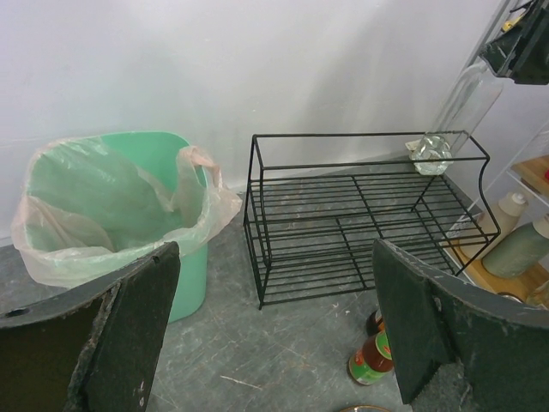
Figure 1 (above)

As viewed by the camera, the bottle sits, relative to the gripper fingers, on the right.
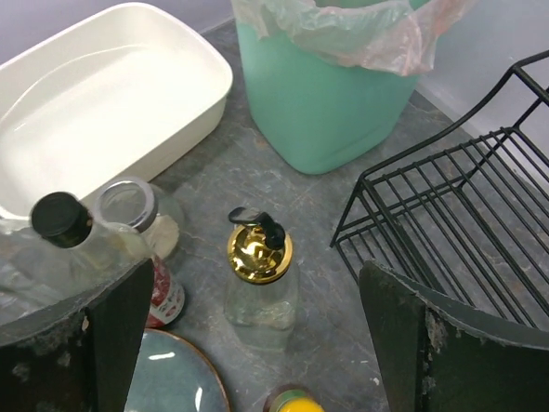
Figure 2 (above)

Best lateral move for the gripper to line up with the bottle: left.
